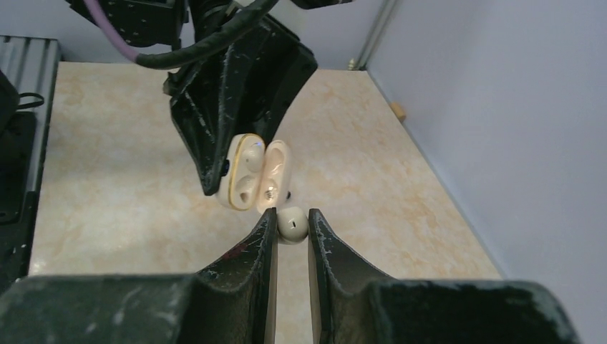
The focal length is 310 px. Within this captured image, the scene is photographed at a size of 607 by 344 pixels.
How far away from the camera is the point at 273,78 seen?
24.0cm

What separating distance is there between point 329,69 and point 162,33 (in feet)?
2.238

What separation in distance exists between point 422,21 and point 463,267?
0.543 meters

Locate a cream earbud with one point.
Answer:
(292, 226)

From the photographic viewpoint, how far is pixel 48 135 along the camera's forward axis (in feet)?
1.592

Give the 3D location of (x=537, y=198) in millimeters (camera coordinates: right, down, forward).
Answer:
(402, 41, 527)

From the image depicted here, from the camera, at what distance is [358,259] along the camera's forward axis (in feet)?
0.290

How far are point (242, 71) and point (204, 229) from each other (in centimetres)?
31.4

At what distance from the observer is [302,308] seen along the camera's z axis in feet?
1.420

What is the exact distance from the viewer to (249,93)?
0.816 feet

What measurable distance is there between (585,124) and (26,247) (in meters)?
0.793

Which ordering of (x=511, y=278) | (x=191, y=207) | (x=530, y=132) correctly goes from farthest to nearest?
(x=511, y=278)
(x=530, y=132)
(x=191, y=207)

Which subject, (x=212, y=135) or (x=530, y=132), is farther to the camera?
(x=530, y=132)

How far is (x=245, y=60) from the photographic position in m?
0.209

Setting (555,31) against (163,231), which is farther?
(555,31)

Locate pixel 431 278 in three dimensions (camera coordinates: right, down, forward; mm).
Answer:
(216, 176, 520)

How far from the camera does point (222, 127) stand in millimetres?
209

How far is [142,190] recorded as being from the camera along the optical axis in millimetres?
472

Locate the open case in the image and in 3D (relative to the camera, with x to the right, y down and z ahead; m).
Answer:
(246, 173), at (-0.039, -0.001, 0.209)
